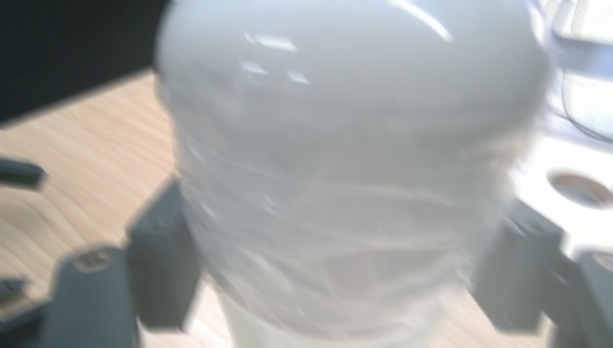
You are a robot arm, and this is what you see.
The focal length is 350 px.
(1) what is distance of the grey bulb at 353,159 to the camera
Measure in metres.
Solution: 0.052
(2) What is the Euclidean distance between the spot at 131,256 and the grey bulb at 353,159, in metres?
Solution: 0.049
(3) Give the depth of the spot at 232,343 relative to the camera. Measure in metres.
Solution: 0.205
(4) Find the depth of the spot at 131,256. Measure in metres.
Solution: 0.069
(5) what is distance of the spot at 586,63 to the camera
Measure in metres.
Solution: 1.489
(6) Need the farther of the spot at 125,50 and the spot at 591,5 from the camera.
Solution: spot at 591,5
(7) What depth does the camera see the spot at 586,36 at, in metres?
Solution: 1.521
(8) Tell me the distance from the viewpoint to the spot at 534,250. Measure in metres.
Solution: 0.071
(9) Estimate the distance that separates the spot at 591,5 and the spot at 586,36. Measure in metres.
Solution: 0.124
